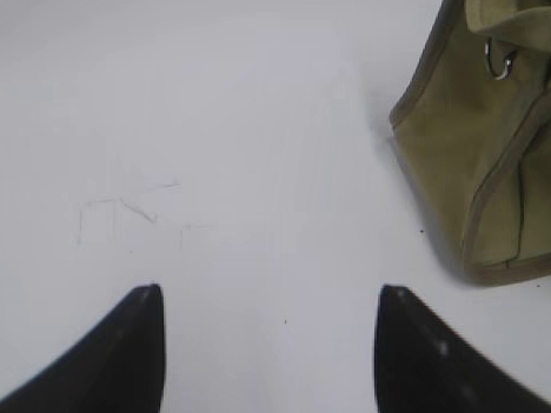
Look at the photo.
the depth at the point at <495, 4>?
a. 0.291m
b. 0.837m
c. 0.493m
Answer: a.
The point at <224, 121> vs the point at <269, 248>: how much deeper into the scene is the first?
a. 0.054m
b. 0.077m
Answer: b.
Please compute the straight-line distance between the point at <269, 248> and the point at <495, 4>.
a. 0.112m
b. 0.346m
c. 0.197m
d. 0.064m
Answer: c.
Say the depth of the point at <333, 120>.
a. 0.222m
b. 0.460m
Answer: b.
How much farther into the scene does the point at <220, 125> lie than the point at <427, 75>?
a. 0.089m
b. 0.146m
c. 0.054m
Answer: a.
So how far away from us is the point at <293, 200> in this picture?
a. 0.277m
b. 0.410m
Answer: b.
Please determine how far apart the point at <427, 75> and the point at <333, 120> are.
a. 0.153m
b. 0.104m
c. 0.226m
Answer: b.
